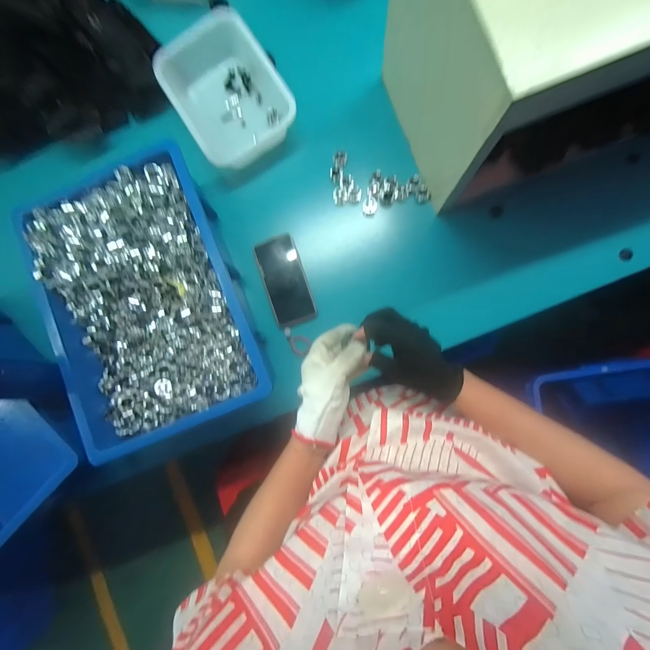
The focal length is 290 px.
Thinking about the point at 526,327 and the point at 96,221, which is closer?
the point at 96,221

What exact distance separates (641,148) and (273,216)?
69.5 cm

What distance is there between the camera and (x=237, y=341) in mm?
487

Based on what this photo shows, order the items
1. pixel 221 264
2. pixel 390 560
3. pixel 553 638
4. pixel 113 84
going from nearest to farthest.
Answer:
1. pixel 553 638
2. pixel 390 560
3. pixel 221 264
4. pixel 113 84

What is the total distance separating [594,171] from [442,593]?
70.6 cm

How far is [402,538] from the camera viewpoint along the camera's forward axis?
0.21m

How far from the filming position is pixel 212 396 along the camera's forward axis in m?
0.49

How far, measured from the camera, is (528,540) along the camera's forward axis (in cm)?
19.1

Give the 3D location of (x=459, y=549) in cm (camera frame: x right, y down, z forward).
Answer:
(9.1, 15.2, 20.0)

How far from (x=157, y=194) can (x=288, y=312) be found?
0.988 feet

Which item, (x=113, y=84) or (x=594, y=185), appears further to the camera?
(x=113, y=84)

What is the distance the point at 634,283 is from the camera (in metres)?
1.08

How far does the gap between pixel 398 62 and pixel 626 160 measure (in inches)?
18.00

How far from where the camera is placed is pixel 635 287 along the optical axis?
1.08m

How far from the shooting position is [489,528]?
0.653ft

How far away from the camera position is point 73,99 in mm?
587

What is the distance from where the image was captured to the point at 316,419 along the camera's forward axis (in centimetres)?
35.3

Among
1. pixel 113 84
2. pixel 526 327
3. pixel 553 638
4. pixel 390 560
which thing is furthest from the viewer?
pixel 526 327

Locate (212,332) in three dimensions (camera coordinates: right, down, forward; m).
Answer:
(-0.188, 0.012, 0.493)

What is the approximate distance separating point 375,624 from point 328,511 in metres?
0.08

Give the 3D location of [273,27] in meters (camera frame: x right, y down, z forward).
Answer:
(-0.117, -0.677, 0.671)

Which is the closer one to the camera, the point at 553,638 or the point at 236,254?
the point at 553,638

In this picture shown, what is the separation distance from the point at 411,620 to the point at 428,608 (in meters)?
0.01
